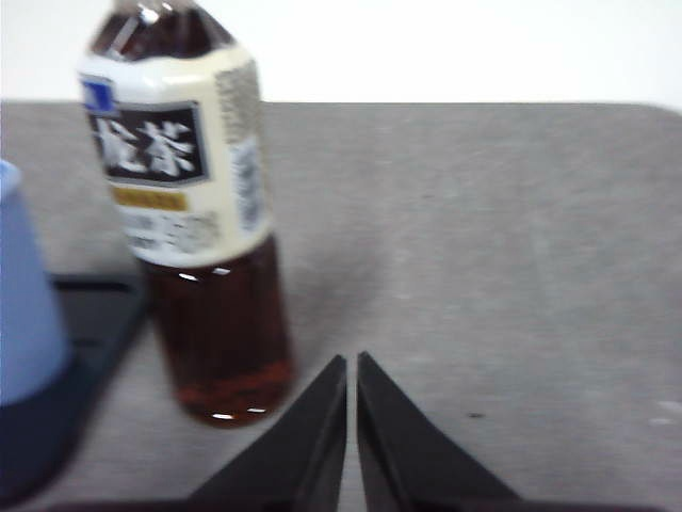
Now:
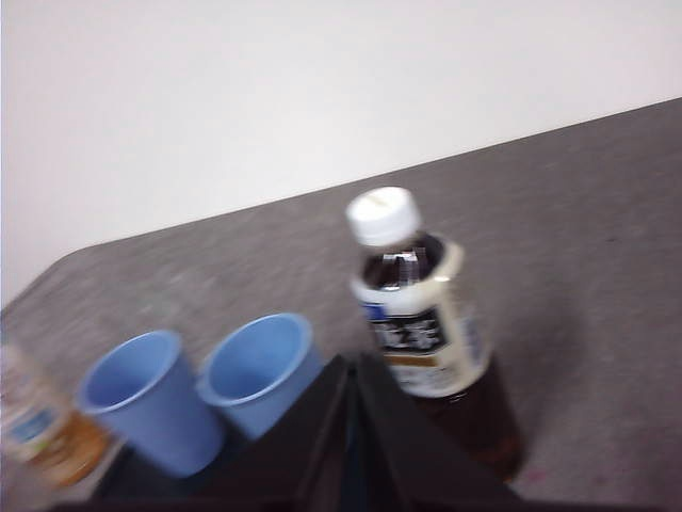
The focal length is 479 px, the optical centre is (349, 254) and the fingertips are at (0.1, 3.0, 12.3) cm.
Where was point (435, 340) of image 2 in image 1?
[187, 166]
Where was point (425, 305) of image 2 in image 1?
[178, 96]
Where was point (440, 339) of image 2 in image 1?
[196, 167]
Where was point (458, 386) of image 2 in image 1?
[215, 255]
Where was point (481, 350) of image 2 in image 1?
[256, 213]
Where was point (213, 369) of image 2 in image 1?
out of view
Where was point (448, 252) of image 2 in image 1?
[234, 44]
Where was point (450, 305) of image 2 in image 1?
[218, 114]
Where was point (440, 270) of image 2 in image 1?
[212, 55]
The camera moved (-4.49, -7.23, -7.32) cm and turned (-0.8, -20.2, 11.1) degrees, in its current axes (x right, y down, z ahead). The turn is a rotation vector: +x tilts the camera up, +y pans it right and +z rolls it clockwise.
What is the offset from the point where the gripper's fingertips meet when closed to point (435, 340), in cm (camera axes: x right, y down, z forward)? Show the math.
In image 1: (187, 166)
Lens distortion: small
With the camera's turn undone = (187, 166) rotated by (0.8, 20.2, -11.1) degrees = (347, 180)
Parallax in y = 180 − 340 = -160 px
Pixels from centre = 180 − 254 = -74 px
Depth = (focal length × move down − pixels from centre × move ahead) / parallax = (479 × (-7.23) − (-74) × (-7.32)) / (-160) = (-3463.17 − 541.68) / (-160) = -4004.85 / (-160) = 25.0 cm
Right of the camera = (x − centre x) × depth / focal length = (435 − 349) × 25.0 / 479 = 4.5 cm
Down from the camera = (y − centre y) × depth / focal length = (340 − 254) × 25.0 / 479 = 4.5 cm
From the fingertips = (right, down, depth) − fingertips = (4.5, 4.5, 25.0) − (0.1, 3.0, 12.3) = (4.4, 1.5, 12.7) cm
Between the fingers? no
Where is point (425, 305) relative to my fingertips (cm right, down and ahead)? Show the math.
In image 1: (178, 96)
Lens distortion: small
With the camera's turn undone = (178, 96) rotated by (0.8, 20.2, -11.1) degrees = (327, 117)
Parallax in y = 117 − 305 = -188 px
Pixels from centre = 117 − 254 = -137 px
Depth = (focal length × move down − pixels from centre × move ahead) / parallax = (479 × (-7.23) − (-137) × (-7.32)) / (-188) = (-3463.17 − 1002.84) / (-188) = -4466.01 / (-188) = 23.8 cm
Right of the camera = (x − centre x) × depth / focal length = (425 − 349) × 23.8 / 479 = 3.8 cm
Down from the camera = (y − centre y) × depth / focal length = (305 − 254) × 23.8 / 479 = 2.5 cm
From the fingertips = (right, down, depth) − fingertips = (3.8, 2.5, 23.8) − (0.1, 3.0, 12.3) = (3.7, -0.5, 11.5) cm
Between the fingers? no
